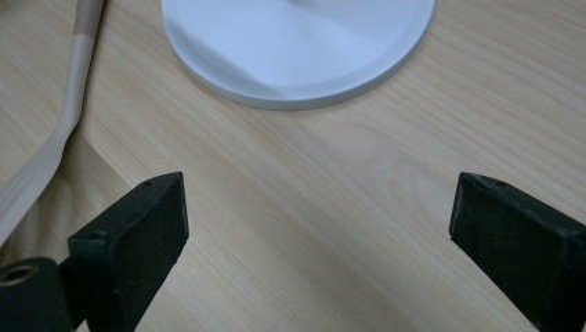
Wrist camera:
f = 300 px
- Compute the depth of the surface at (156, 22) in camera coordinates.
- I'd estimate 24.1 centimeters.
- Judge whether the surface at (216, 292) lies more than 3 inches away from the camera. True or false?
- true
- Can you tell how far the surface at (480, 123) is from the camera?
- 19.4 centimeters, roughly.
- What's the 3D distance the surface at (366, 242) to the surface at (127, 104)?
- Close to 19.1 centimeters.
